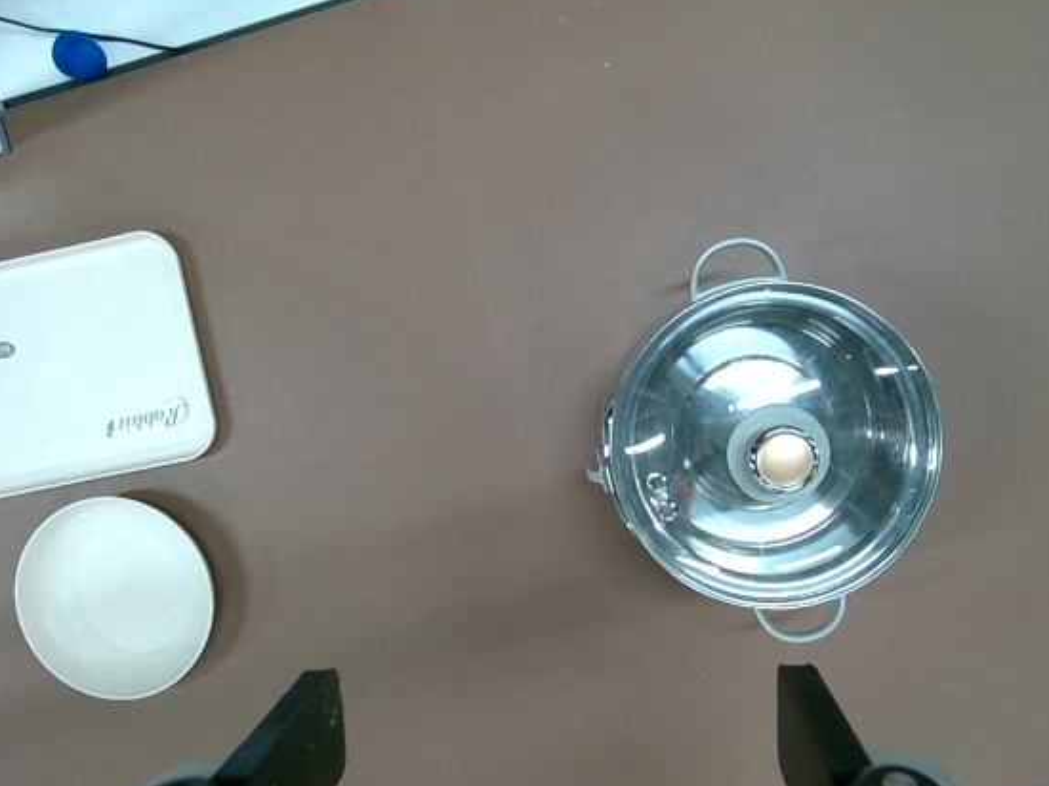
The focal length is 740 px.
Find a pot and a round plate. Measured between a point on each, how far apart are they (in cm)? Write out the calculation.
Pot: at (771, 447), depth ≈ 49.1 cm
Round plate: at (115, 590), depth ≈ 72.4 cm
Offset in the image plane ≈ 61.6 cm
Depth offset = 72.4 - 49.1 = 23.3 cm
Total distance = √(offset in the image plane² + depth offset²) = √(61.6² + 23.3²) = 65.9 cm
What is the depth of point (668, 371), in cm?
58.6
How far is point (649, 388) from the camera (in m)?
0.570
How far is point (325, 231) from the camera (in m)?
0.684
